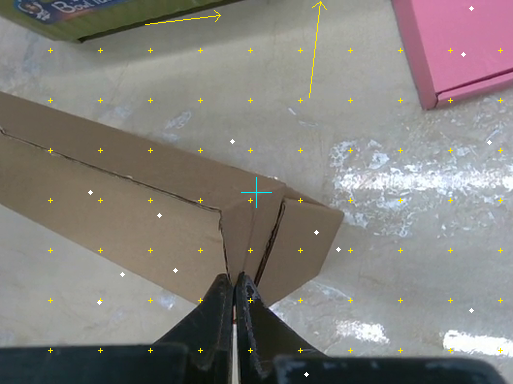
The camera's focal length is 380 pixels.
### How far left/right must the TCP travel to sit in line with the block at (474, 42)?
Right: 167 mm

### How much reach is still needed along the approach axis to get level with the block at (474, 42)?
193 mm

